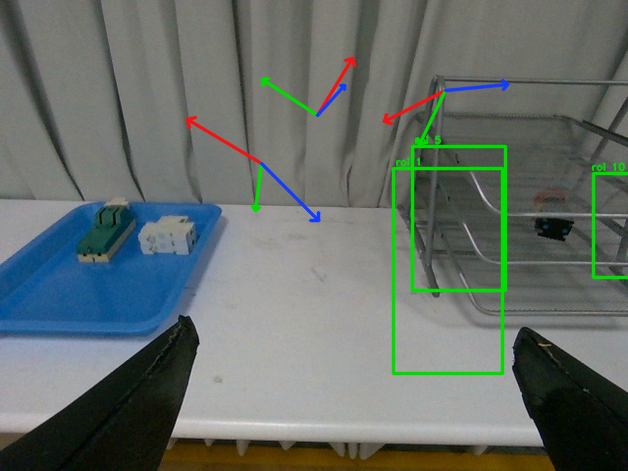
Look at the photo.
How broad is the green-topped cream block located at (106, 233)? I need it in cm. 5.7
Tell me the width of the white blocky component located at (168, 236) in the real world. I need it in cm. 8.3
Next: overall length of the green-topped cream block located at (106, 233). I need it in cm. 11.3
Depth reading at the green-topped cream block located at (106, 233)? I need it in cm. 59.8
